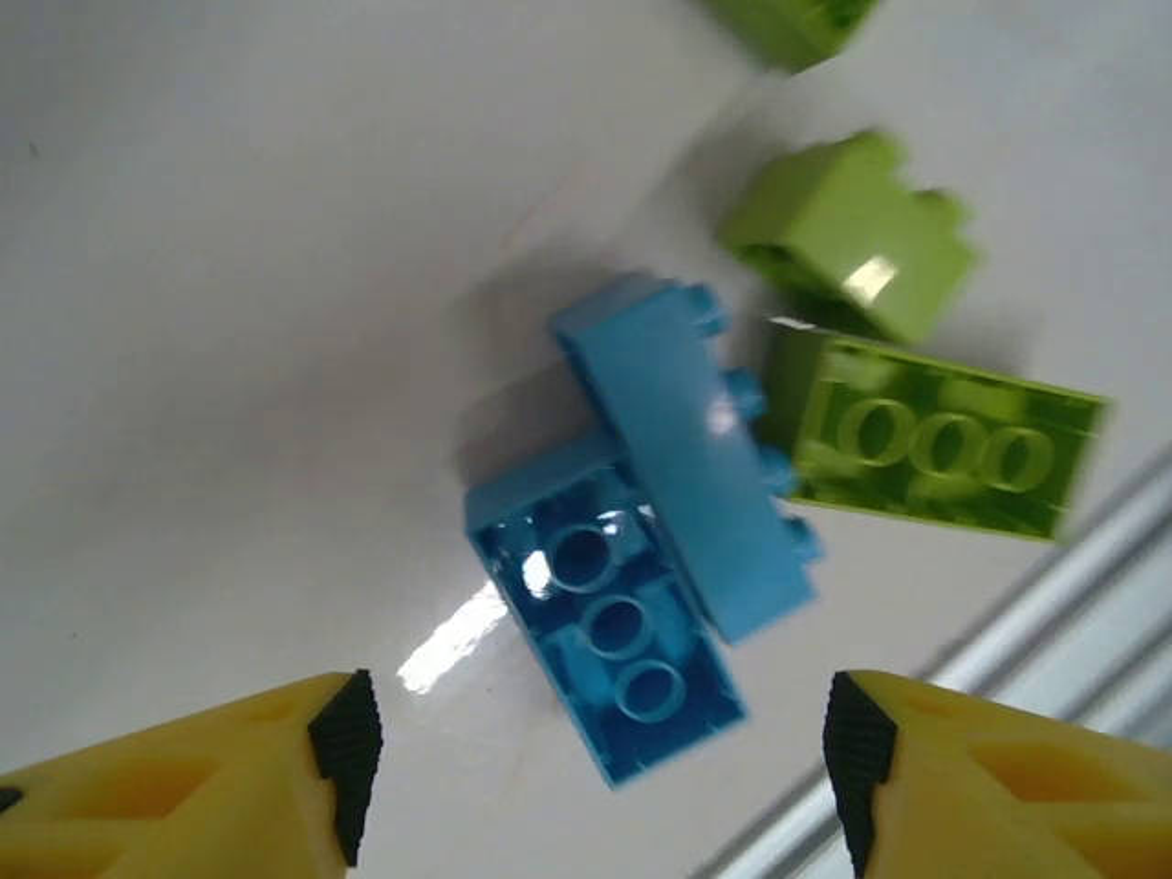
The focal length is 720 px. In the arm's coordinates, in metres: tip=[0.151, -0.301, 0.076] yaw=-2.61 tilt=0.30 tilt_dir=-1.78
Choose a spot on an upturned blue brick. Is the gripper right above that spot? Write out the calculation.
Upturned blue brick: pixel (616, 649)
Spot straight below the gripper: (553, 582)
Error right in the picture ≈ 0.011 m
Error up in the picture ≈ -0.015 m
Picture right, in the arm's axes = (cos(yaw), sin(yaw)) = (cos(-2.61), sin(-2.61)) = (-0.862, -0.507)
Picture up, in the arm's axes = (-sin(yaw), cos(yaw)) = (0.507, -0.862)
Move = error right × picture right + error up × picture up = 0.011 × (-0.862, -0.507) + (-0.015) × (0.507, -0.862) = (-0.017, 0.007) m
Target = tip + move = (0.151, -0.301) + (-0.017, 0.007) = (0.134, -0.294) m
Length of the move = √((-0.017)² + 0.007²) = 0.018 m
Lined up (within 0.02 m)? 0.018 < 0.02, so yes
